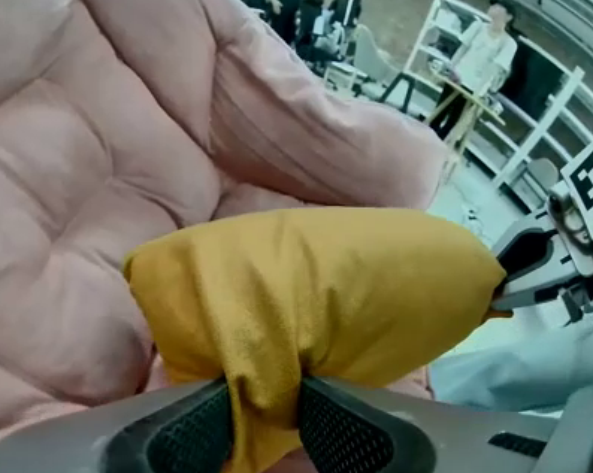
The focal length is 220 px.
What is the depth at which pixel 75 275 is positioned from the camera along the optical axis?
0.471ft

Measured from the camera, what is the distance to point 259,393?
8.4 cm

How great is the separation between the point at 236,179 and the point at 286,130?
0.111 meters

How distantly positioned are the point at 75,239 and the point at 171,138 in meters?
0.181

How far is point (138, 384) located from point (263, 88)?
0.383 meters

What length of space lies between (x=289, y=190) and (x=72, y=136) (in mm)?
295

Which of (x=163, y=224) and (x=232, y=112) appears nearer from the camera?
(x=163, y=224)

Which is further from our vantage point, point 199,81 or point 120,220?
point 199,81

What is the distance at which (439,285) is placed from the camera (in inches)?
4.69

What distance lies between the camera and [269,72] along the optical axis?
27.7cm

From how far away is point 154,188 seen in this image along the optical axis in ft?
0.811

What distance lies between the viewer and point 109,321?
15.4 cm

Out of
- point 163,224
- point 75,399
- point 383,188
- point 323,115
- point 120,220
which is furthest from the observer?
point 383,188

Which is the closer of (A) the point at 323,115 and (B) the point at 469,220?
(A) the point at 323,115

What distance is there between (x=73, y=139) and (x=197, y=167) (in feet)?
0.539

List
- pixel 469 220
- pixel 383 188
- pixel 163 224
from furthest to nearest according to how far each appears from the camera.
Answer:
pixel 469 220 → pixel 383 188 → pixel 163 224

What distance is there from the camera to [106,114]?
0.193 m

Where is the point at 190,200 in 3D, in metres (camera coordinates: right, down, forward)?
(-0.142, -0.052, 0.287)

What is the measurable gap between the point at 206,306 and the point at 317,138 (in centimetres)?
28.5

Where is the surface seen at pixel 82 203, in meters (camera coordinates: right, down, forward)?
(-0.217, -0.042, 0.174)

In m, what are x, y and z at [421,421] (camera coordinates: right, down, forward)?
(0.037, 0.049, 0.047)

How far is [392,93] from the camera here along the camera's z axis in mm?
1334

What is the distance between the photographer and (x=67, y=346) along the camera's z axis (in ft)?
0.370
